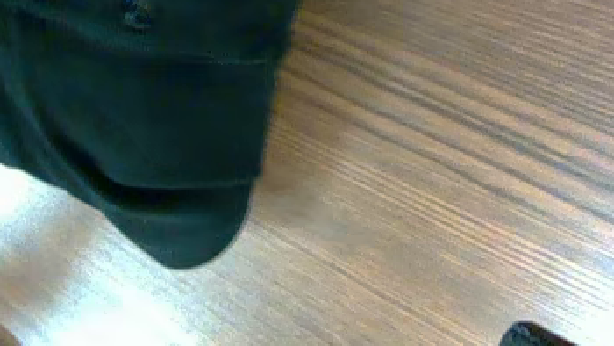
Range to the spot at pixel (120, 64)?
About 20.4 centimeters from the camera.
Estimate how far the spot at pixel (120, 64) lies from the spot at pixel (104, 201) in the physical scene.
Close to 6.4 centimeters.
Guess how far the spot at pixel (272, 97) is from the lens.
Estimated at 25.6 centimeters.
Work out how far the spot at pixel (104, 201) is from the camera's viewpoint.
23.6 centimeters or so.
